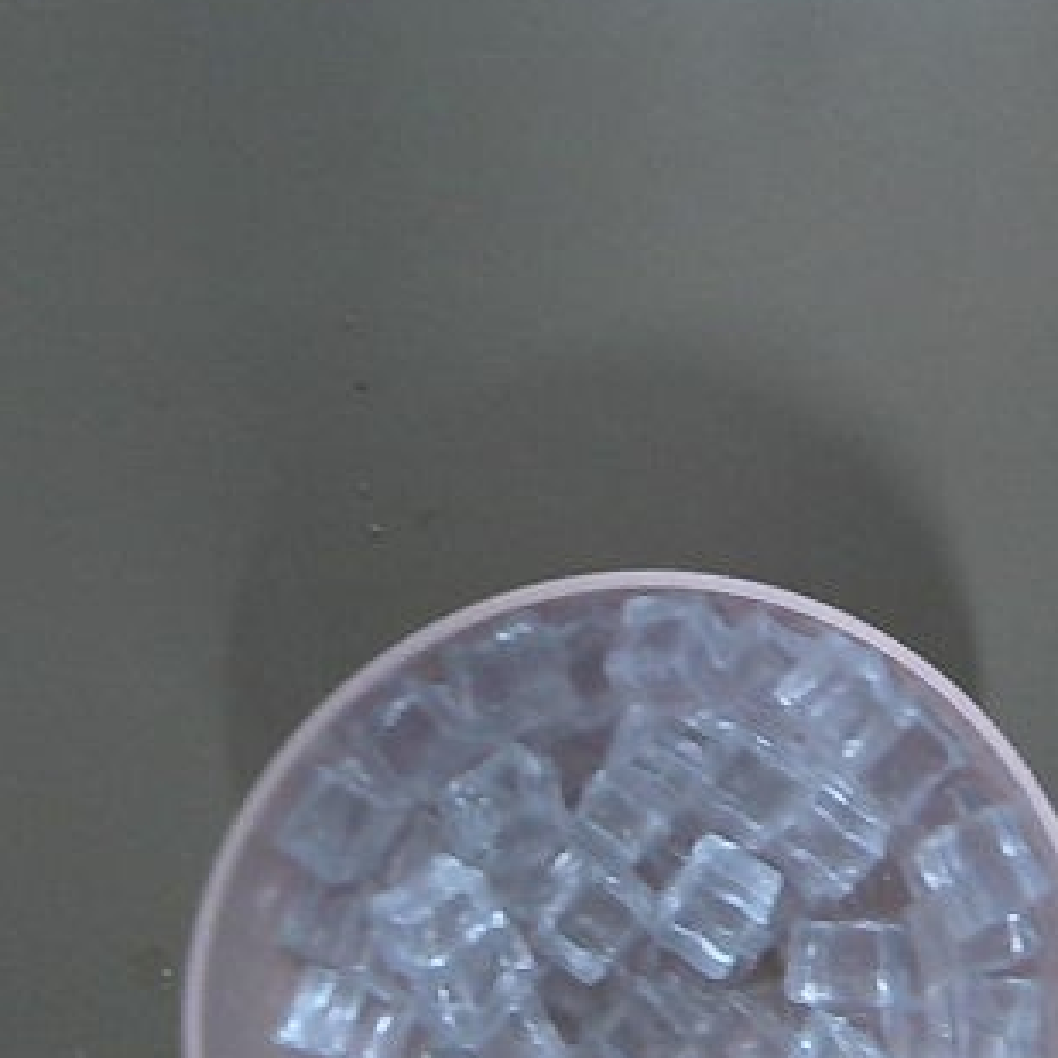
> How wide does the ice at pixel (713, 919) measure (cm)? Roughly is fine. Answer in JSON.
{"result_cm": 3}
